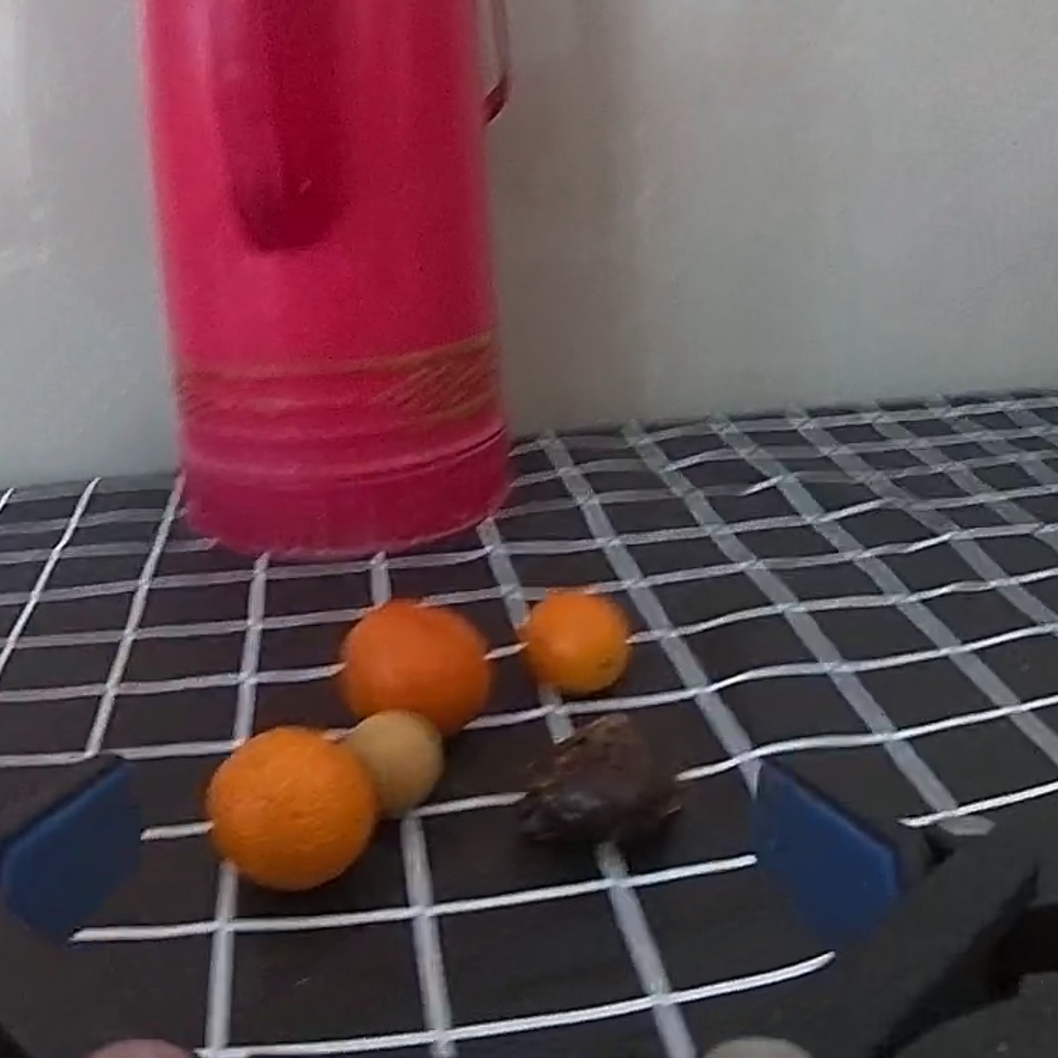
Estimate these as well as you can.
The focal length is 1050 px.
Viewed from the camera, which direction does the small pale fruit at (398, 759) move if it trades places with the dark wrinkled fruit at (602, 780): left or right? Right
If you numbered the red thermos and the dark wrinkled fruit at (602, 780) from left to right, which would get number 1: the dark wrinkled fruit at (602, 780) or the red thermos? The red thermos
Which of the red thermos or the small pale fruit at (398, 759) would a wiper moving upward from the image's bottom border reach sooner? The small pale fruit
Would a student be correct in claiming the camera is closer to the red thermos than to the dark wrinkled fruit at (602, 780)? No
